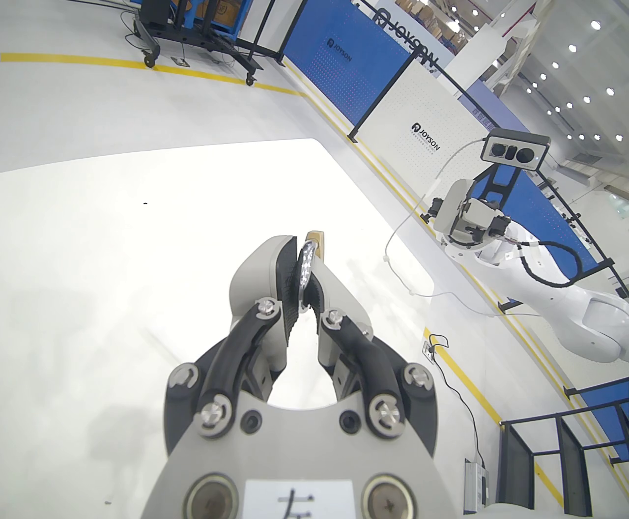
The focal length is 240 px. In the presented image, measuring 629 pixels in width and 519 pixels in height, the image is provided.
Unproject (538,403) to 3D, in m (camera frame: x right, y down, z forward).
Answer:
(2.436, 1.502, 2.222)

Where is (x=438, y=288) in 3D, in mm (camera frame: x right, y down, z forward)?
(1338, 284, 2330)

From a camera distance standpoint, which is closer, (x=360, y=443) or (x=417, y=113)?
(x=360, y=443)

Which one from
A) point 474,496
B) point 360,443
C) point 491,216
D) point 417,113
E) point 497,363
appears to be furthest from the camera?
point 417,113

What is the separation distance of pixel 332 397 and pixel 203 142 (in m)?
1.681

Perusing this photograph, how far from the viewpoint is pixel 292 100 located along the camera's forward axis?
8.804 feet

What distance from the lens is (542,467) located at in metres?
1.689

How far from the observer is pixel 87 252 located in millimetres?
242

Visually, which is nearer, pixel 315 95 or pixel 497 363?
pixel 497 363

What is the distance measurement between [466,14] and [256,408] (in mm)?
6166

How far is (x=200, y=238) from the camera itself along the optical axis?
33.0cm

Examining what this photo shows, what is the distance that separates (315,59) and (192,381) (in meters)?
3.869

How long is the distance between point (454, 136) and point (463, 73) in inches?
80.24

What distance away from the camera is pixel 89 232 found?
0.826 ft

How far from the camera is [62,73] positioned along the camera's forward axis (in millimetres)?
1140

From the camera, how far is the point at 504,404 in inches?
74.30

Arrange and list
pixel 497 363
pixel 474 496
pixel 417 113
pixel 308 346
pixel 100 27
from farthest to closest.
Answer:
pixel 417 113 > pixel 497 363 > pixel 100 27 > pixel 474 496 > pixel 308 346

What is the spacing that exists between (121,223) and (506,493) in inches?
89.99

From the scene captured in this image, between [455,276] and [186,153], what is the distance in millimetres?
3099

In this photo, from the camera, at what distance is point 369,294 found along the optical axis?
1.624ft

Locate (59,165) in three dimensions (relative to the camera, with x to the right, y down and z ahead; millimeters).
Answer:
(-301, -115, 264)

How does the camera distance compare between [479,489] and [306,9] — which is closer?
[479,489]

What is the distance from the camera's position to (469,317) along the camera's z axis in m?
2.396
